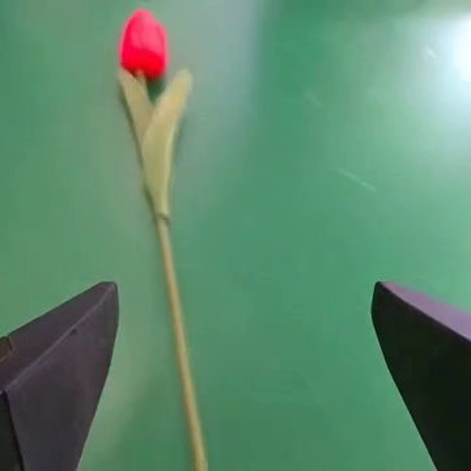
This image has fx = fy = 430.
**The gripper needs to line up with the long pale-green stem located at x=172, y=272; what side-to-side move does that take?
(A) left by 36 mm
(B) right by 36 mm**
A

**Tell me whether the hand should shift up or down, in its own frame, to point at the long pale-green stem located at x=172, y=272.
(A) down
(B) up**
A

